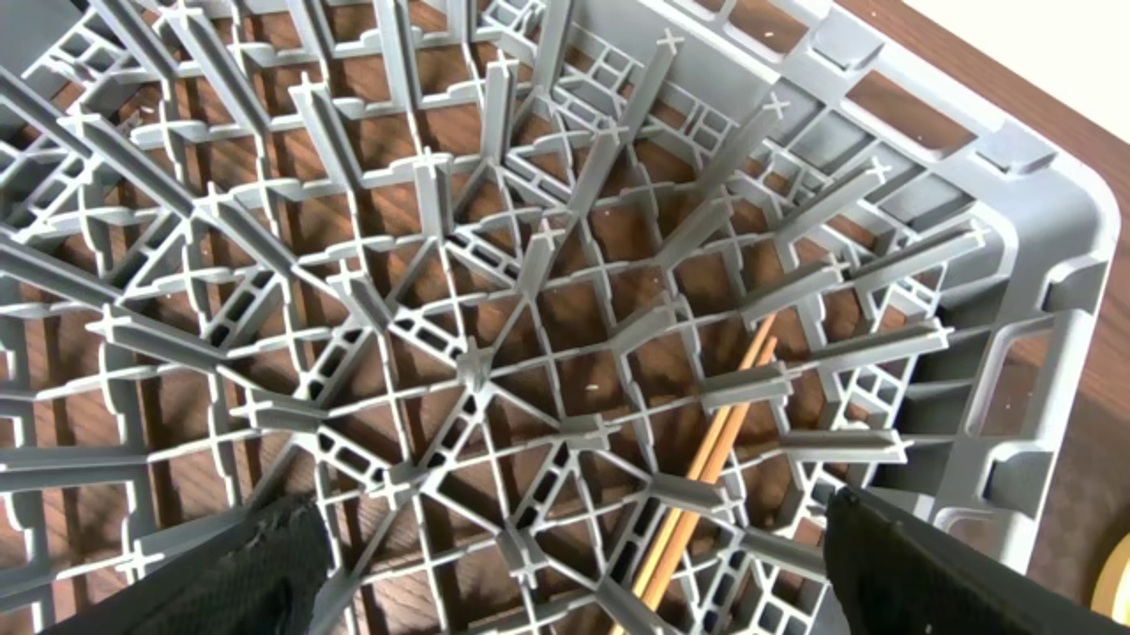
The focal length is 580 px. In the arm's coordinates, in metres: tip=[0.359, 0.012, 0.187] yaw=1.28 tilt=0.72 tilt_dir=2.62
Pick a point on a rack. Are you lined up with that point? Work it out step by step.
Rack: at (989, 281)
Going straight down, the gripper lands at: (487, 479)
Gap right in the image ≈ 0.263 m
Gap up in the image ≈ 0.106 m
Image right, in the arm's axes = (cos(yaw), sin(yaw)) = (cos(1.28), sin(1.28)) = (0.287, 0.958)
Image up, in the arm's axes = (-sin(yaw), cos(yaw)) = (-0.958, 0.287)
Move = gap right × image right + gap up × image up = 0.263 × (0.287, 0.958) + 0.106 × (-0.958, 0.287) = (-0.026, 0.282) m
Target = tip + move = (0.359, 0.012) + (-0.026, 0.282) = (0.333, 0.294) m
Length of the move = √((-0.026)² + 0.282²) = 0.283 m
Lined up (within 0.02 m)? 0.283 ≥ 0.02, so no
